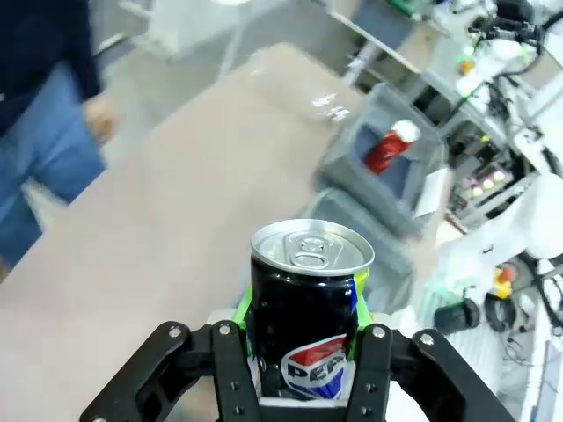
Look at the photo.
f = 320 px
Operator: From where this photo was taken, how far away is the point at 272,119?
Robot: 25 inches
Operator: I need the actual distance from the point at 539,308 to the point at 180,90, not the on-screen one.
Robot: 79 inches
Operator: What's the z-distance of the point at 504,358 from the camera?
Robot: 30 inches
